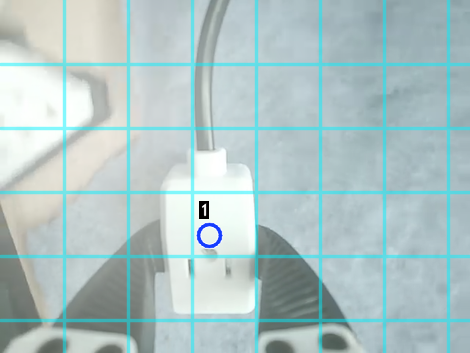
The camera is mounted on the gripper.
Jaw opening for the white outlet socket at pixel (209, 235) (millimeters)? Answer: Maybe 32 millimeters.
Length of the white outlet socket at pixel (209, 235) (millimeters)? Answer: It's 57 millimeters long.
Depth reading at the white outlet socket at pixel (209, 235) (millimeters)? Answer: 110 millimeters.
